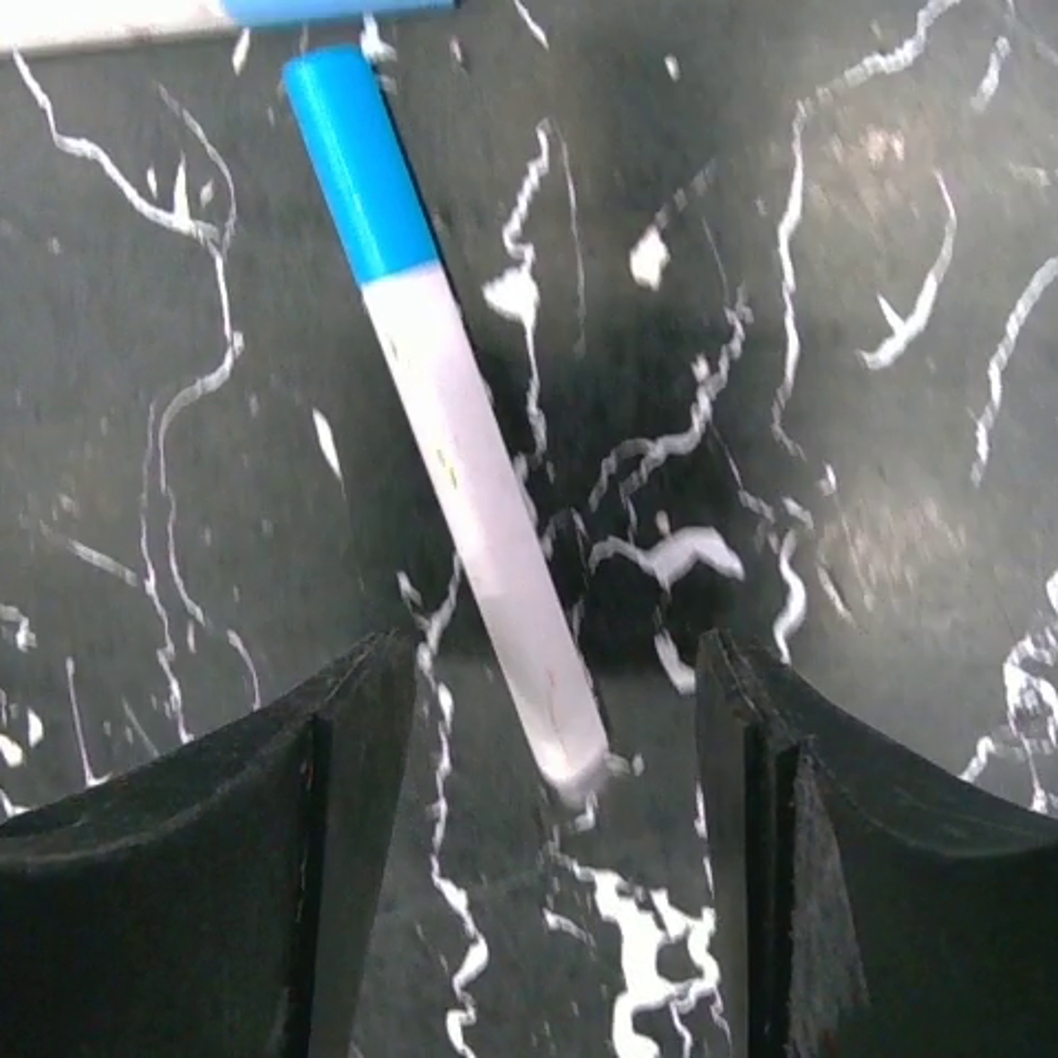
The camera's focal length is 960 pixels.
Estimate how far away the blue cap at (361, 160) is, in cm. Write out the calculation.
Physical size ≈ 1.2 cm
Opposite edges: (319, 176), (400, 147)
Size in the image = √((400 - 319)² + (176 - 147)²) = 86 px
Depth = focal length × physical size / size in the image = 960 × 1.2 / 86 = 13.4 cm
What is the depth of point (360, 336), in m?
0.148
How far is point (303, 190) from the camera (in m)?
0.140
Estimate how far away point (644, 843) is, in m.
0.180
